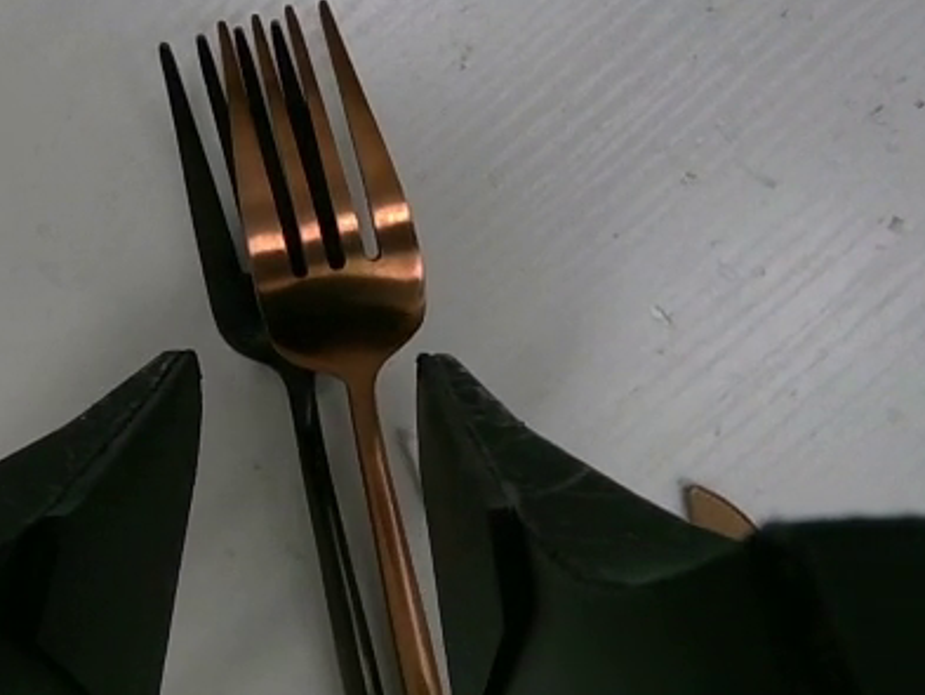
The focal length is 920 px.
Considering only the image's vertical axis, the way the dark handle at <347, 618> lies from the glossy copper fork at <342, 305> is down.
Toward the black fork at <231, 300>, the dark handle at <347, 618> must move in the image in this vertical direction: up.
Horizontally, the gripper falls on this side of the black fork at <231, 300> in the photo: right
